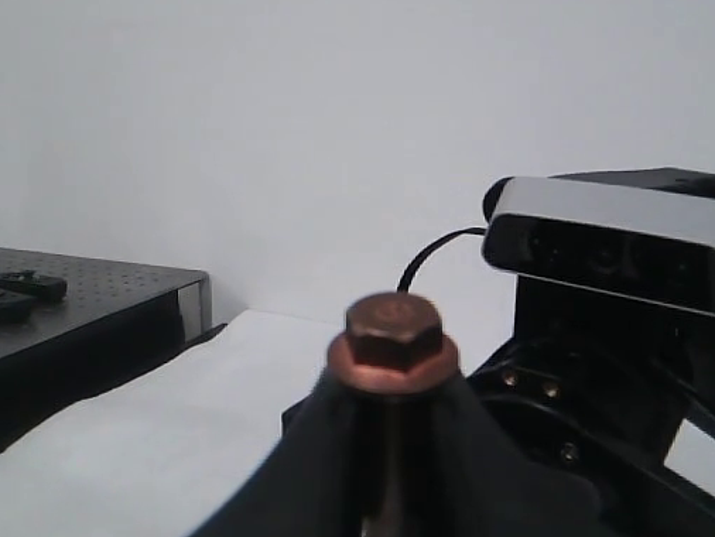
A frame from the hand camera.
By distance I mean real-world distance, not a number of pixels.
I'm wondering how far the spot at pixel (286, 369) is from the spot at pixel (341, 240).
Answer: Around 18.0 cm, point to point.
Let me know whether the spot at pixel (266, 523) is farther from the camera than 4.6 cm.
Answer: Yes.
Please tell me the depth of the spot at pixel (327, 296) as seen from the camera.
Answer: The depth is 88.2 cm.
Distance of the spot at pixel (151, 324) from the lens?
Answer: It's 85.2 cm away.
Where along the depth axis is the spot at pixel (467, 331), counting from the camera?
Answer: Roughly 82.0 cm from the viewpoint.
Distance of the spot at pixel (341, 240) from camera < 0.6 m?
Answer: No.
